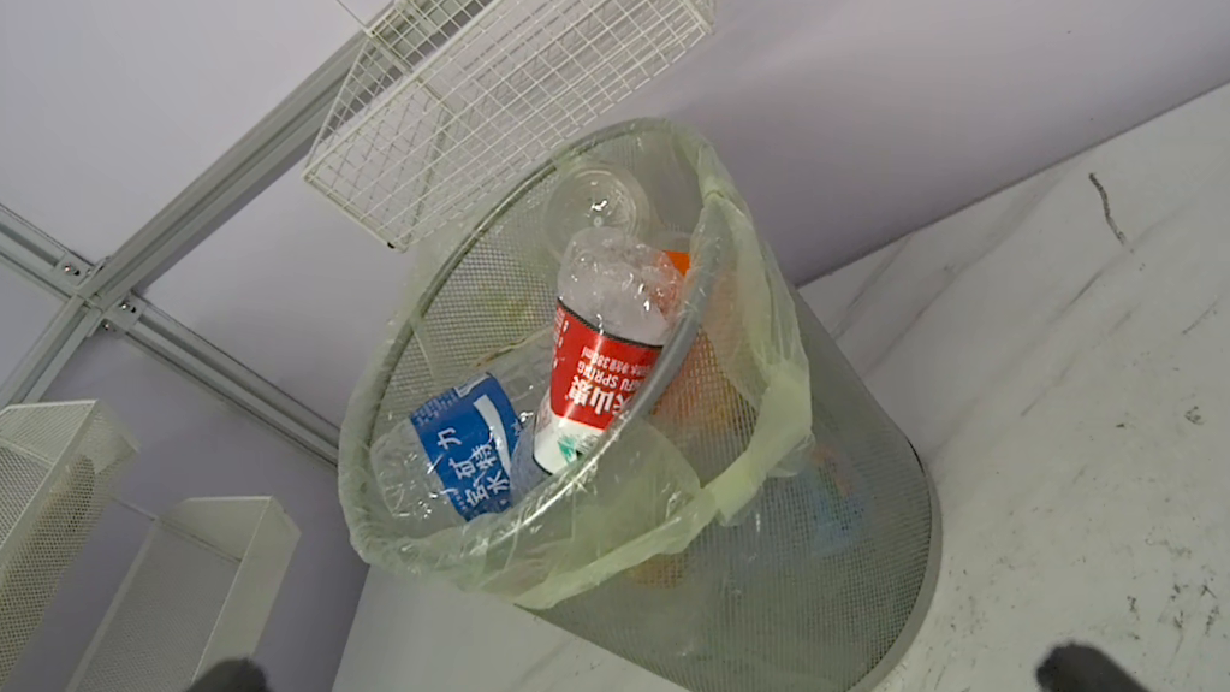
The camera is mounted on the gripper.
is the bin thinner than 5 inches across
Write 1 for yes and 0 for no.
0
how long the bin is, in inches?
14.2
